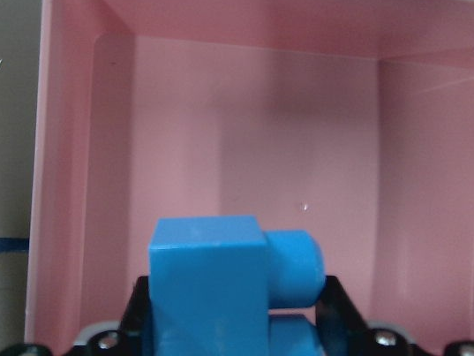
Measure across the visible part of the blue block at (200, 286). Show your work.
Physical size ≈ 3.5 cm
Edge pixels: (150, 287), (267, 286)
Apparent size = sqrt((267 - 150)^2 + (287 - 286)^2) = 117 px
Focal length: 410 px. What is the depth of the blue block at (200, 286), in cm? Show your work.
Depth = focal length * physical size / apparent size = 410 * 3.5 / 117 = 12.3 cm
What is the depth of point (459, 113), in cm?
32.4
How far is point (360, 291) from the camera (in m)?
0.308
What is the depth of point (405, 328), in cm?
31.5
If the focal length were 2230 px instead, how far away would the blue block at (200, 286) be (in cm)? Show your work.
Depth = focal length * physical size / apparent size = 2230 * 3.5 / 117 = 66.7 cm
